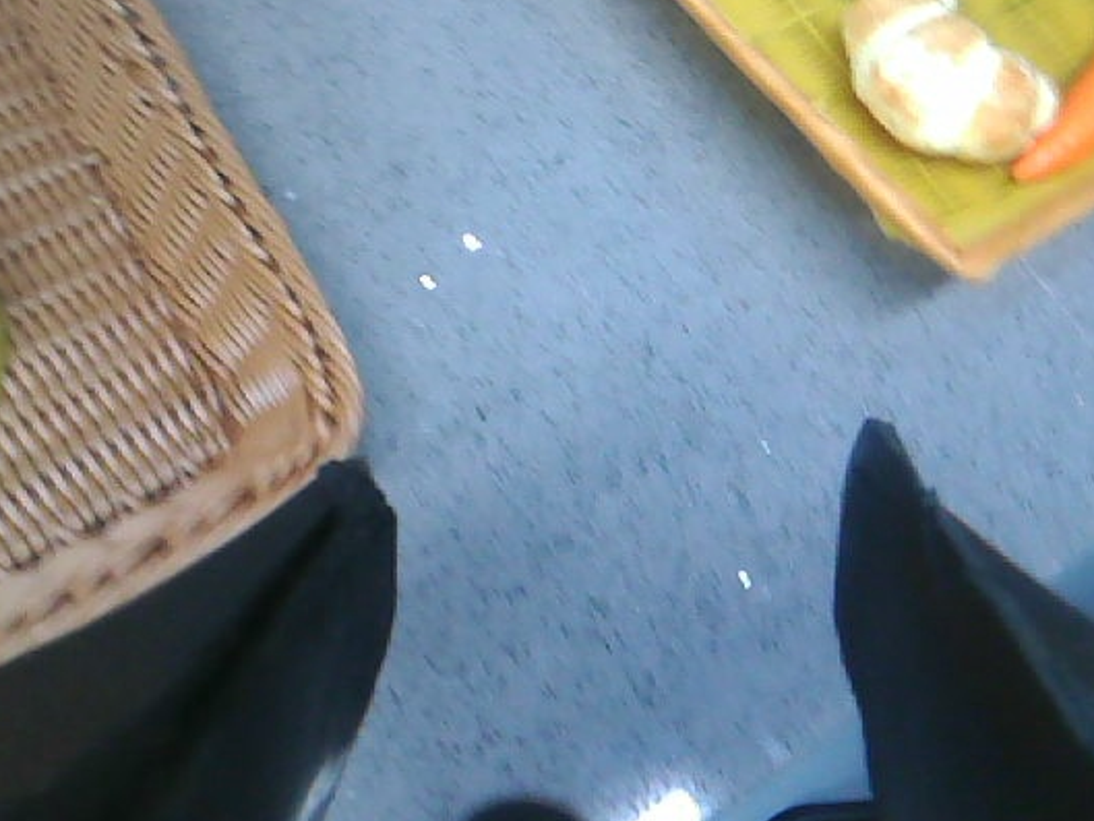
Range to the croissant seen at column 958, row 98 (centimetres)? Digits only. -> 39.7
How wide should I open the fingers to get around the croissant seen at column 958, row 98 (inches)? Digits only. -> 2.0
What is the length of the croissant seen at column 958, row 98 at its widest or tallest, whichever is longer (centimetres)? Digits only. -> 9.2
